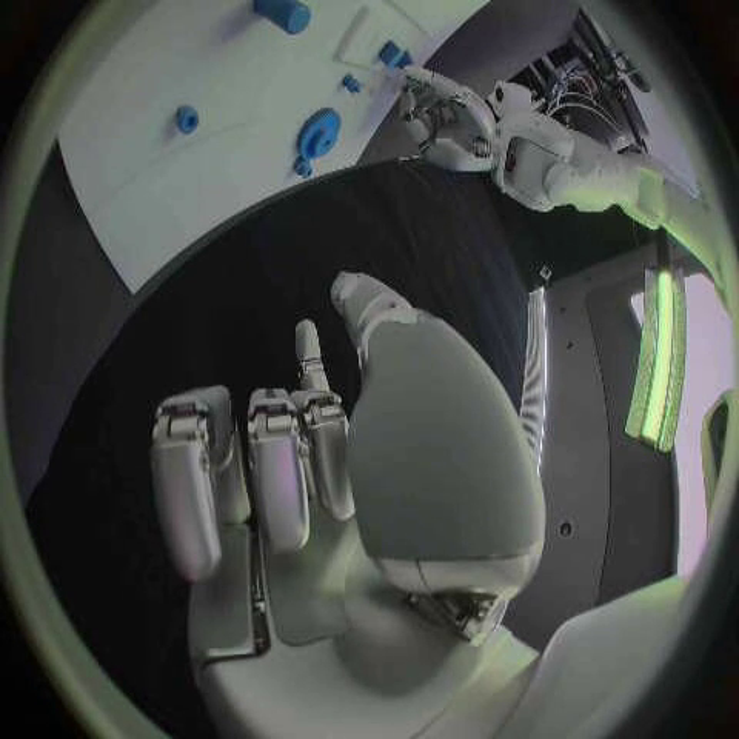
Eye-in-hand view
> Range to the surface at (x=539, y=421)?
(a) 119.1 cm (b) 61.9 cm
(a) 119.1 cm
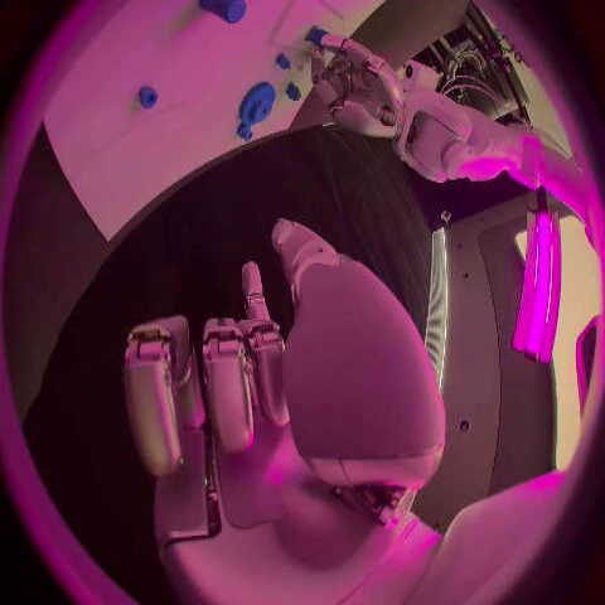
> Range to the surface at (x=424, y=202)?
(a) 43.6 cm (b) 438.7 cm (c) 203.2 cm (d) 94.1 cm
(c) 203.2 cm
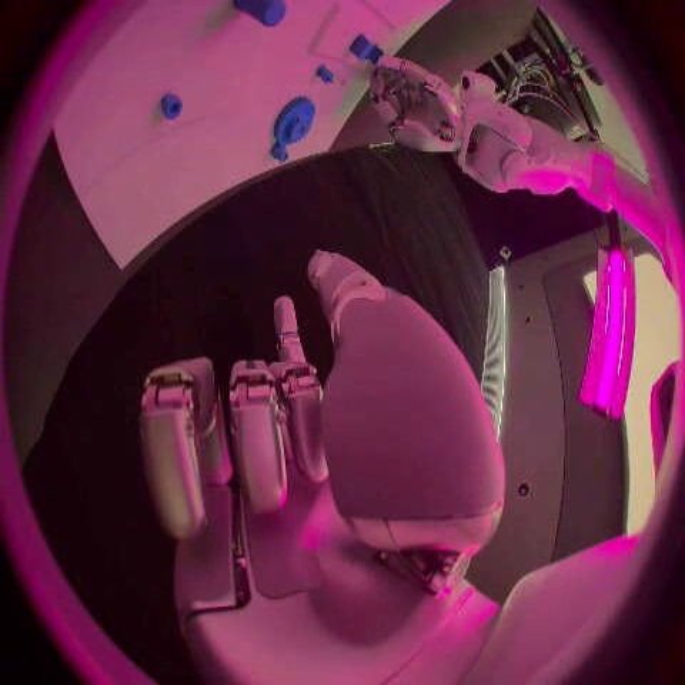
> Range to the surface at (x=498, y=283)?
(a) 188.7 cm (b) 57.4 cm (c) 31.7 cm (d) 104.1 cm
(a) 188.7 cm
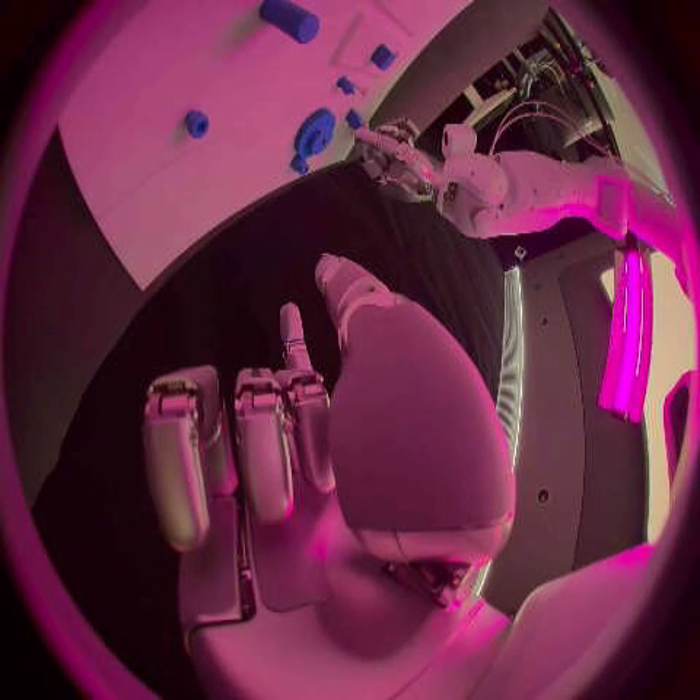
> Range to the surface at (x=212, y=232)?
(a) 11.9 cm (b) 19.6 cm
(b) 19.6 cm
